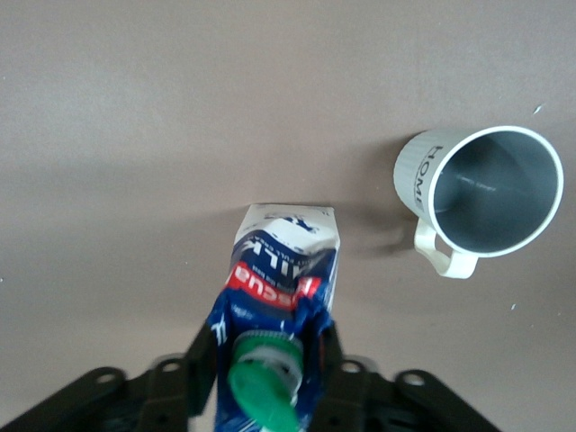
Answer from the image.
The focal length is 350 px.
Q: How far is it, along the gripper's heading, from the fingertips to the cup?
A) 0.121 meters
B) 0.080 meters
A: A
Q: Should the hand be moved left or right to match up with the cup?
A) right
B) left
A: A
